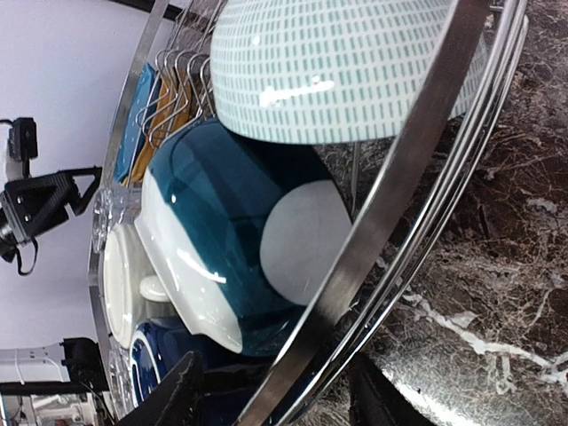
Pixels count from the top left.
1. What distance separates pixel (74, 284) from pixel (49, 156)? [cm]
30.9 cm
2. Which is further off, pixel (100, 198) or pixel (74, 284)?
pixel (74, 284)
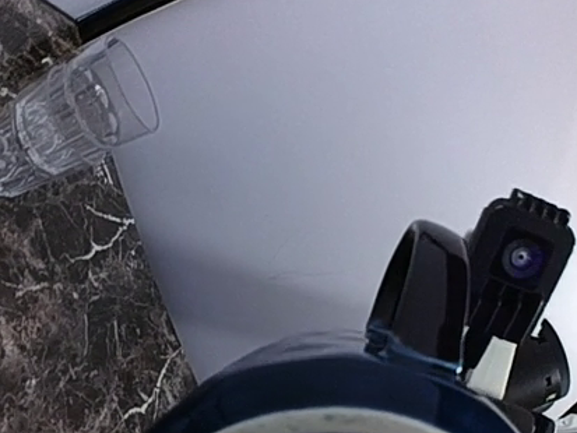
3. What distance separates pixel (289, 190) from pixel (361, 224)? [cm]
10.8 cm
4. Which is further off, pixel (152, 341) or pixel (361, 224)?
pixel (361, 224)
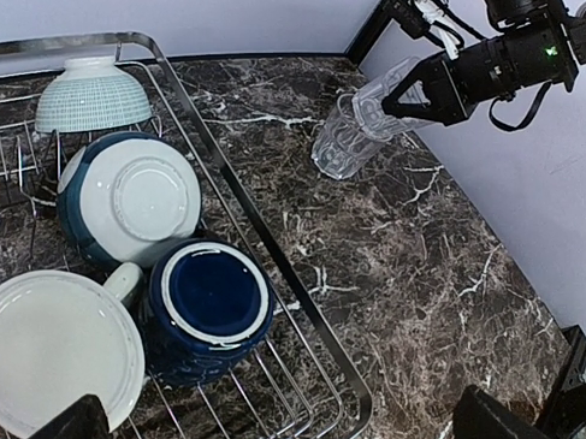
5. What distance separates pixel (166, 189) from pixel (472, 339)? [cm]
43.0 cm
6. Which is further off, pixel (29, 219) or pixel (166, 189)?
pixel (29, 219)
